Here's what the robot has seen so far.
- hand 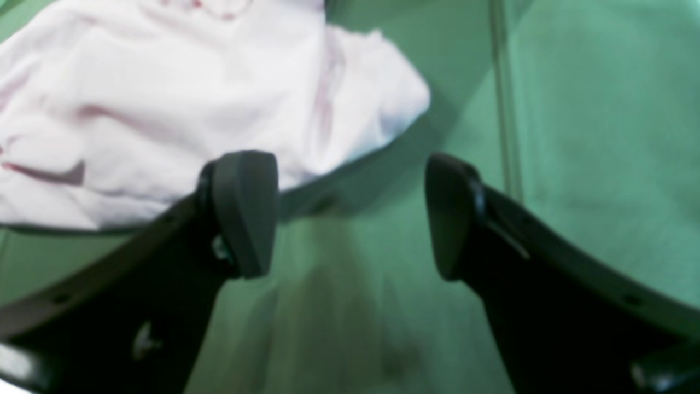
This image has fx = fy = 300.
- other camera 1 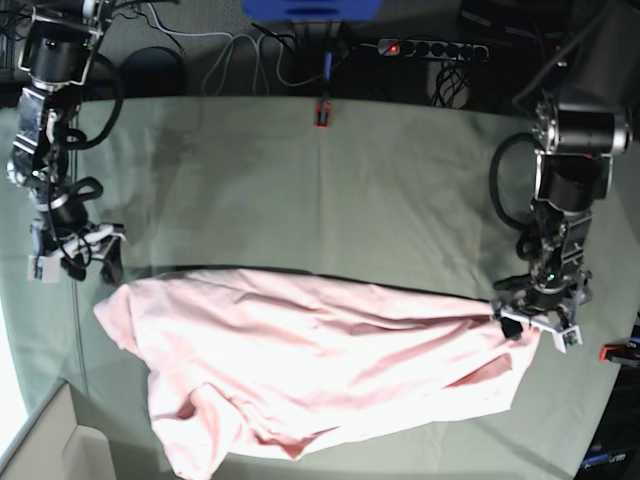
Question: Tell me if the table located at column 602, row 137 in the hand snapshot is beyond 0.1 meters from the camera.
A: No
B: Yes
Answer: B

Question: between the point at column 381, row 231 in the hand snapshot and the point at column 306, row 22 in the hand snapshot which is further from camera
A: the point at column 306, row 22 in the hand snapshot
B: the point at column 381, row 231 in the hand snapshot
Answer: A

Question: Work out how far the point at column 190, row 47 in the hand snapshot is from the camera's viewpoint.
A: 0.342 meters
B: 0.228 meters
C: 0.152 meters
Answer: B

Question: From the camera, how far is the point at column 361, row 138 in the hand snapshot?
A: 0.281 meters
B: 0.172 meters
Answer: B

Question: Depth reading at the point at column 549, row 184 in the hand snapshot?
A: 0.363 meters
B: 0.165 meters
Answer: B

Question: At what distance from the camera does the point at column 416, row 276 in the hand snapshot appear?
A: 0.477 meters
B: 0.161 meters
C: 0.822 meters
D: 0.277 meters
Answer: B

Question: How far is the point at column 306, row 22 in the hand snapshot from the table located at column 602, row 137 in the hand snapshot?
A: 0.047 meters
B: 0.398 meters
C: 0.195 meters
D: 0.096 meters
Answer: C

